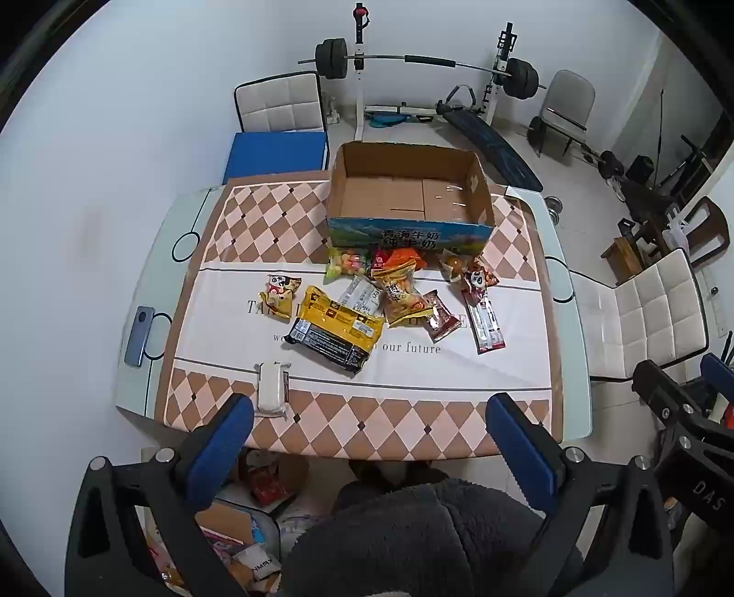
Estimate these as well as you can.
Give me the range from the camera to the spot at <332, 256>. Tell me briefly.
Maybe 55.9 centimeters.
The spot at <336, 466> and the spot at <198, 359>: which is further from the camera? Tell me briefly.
The spot at <336, 466> is the more distant one.
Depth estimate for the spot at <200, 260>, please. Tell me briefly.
It's about 57.5 centimeters away.
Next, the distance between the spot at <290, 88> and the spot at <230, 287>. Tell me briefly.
About 84.0 centimeters apart.
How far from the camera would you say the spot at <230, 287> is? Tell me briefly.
Maybe 54.7 centimeters.
